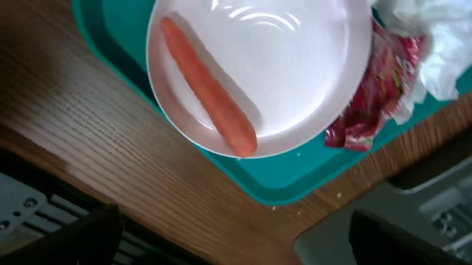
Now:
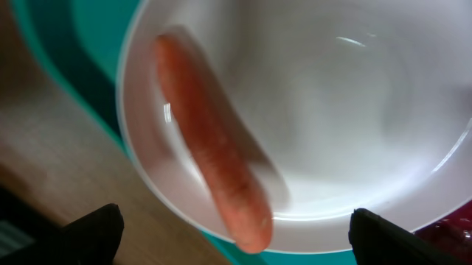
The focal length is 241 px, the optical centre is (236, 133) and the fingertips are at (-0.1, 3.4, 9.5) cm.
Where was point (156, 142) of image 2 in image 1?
[168, 93]
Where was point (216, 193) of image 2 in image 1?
[216, 114]
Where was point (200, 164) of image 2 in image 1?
[202, 96]
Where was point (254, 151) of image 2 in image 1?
[235, 91]
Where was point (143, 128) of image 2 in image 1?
[159, 82]
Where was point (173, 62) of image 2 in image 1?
[175, 32]
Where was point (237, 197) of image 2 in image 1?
[229, 112]
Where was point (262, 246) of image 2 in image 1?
[252, 148]
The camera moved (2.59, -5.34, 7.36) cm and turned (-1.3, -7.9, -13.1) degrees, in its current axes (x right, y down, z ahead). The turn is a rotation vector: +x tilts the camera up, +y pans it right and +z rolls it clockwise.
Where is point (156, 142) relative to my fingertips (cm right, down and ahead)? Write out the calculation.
Same point in image 1: (168, 93)
Lens distortion: small
Corrected for the turn = (168, 93) rotated by (1.3, 7.9, 13.1) degrees = (213, 78)
Shift in y = 78 − 142 = -64 px
Pixels from centre = 78 − 133 = -55 px
Depth = (focal length × move down − pixels from centre × move ahead) ÷ shift = (241 × (-5.34) − (-55) × 7.36) ÷ (-64) = (-1286.94 − (-404.8)) ÷ (-64) = -882.14 ÷ (-64) = 13.8 cm
Right of the camera = (x − centre x) × depth ÷ focal length = (156 − 236) × 13.8 ÷ 241 = -4.6 cm
Down from the camera = (y − centre y) × depth ÷ focal length = (142 − 133) × 13.8 ÷ 241 = 0.5 cm
From the fingertips = (right, down, depth) − fingertips = (-4.6, 0.5, 13.8) − (-0.1, 3.4, 9.5) = (-4.5, -2.9, 4.3) cm
Would the fingertips close on that exact spot? no
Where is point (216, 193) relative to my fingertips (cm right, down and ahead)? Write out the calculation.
Same point in image 1: (216, 114)
Lens distortion: small
Corrected for the turn = (216, 114) rotated by (1.3, 7.9, 13.1) degrees = (254, 108)
Shift in y = 108 − 193 = -85 px
Pixels from centre = 108 − 133 = -25 px
Depth = (focal length × move down − pixels from centre × move ahead) ÷ shift = (241 × (-5.34) − (-25) × 7.36) ÷ (-85) = (-1286.94 − (-184)) ÷ (-85) = -1102.94 ÷ (-85) = 13.0 cm
Right of the camera = (x − centre x) × depth ÷ focal length = (216 − 236) × 13.0 ÷ 241 = -1.1 cm
Down from the camera = (y − centre y) × depth ÷ focal length = (193 − 133) × 13.0 ÷ 241 = 3.2 cm
From the fingertips = (right, down, depth) − fingertips = (-1.1, 3.2, 13.0) − (-0.1, 3.4, 9.5) = (-1.0, -0.2, 3.5) cm
Would the fingertips close on that exact spot? no
